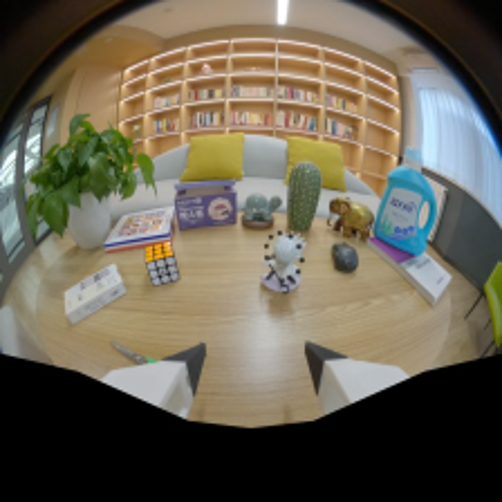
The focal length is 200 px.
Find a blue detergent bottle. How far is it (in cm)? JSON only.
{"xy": [406, 207], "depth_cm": 35.3}
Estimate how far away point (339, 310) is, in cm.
28.4
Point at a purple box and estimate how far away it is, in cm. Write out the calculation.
Location: (205, 207)
Edge pixels: (175, 206), (236, 206)
Size in the image = 236 - 175 = 61 px
Real size: about 15.7 cm
Distance from the camera = focal length * real size / size in the image = 200 * 15.7 / 61 = 51.5 cm
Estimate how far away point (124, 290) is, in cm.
29.3
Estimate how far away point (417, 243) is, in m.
0.367
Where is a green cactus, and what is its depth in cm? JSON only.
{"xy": [303, 196], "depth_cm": 44.1}
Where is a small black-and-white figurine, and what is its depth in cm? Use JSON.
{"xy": [283, 261], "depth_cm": 27.8}
